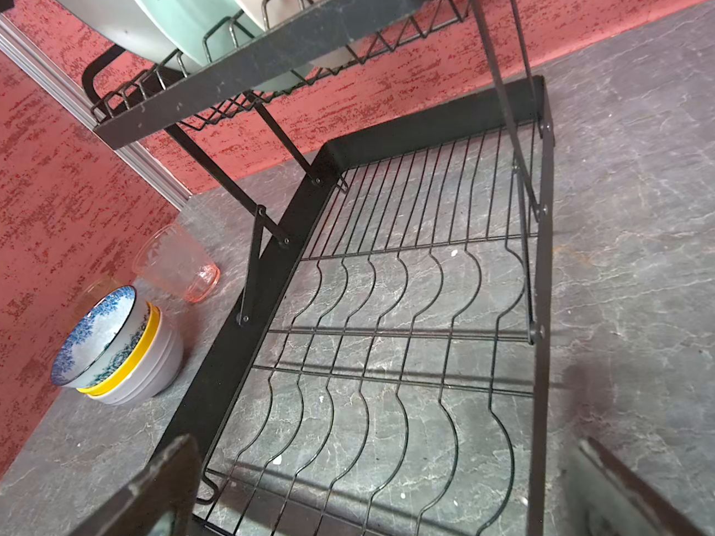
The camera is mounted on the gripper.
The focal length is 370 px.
Question: dist the spot at (x=27, y=248) to the spot at (x=174, y=247), in cm?
Answer: Roughly 34cm

Question: how far away is the spot at (x=376, y=322) from the camera in this shot
[cm]
Answer: Roughly 34cm

Question: Measure the straight-line distance from the spot at (x=349, y=301) to the spot at (x=376, y=322). [cm]
Answer: Roughly 4cm

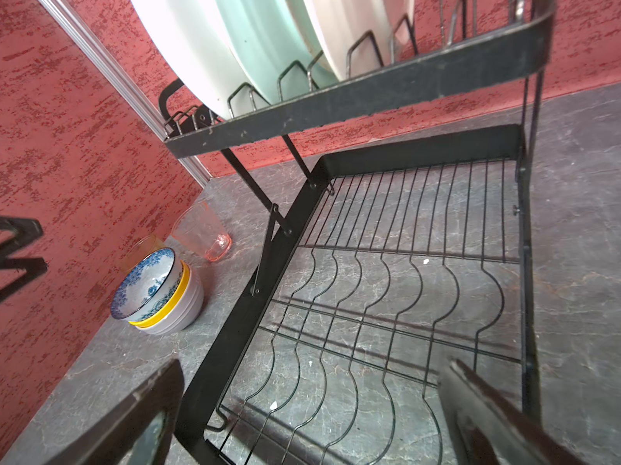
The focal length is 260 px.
Question: dist the lavender bowl @ (x=181, y=317) to the spot at (x=316, y=77), in cm?
Answer: Roughly 39cm

Question: how far away is the spot at (x=20, y=284) from the camera in this shot
[cm]
Answer: Roughly 26cm

Question: Measure the straight-line distance from the blue-white bowl @ (x=141, y=288) to the spot at (x=60, y=275). [cm]
Answer: Roughly 29cm

